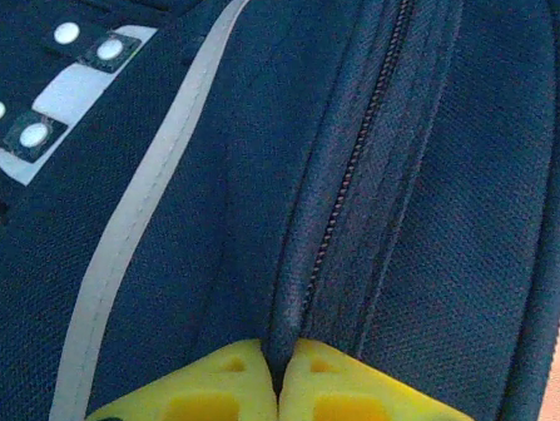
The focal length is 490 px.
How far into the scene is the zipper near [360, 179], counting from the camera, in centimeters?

About 10.1 centimeters

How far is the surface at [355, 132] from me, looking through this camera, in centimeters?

About 10.1 centimeters

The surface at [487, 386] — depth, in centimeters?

About 9.5 centimeters

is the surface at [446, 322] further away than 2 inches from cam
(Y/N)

Y

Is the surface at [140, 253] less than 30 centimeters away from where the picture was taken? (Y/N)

Y

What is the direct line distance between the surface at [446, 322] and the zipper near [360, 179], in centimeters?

About 3.3 centimeters

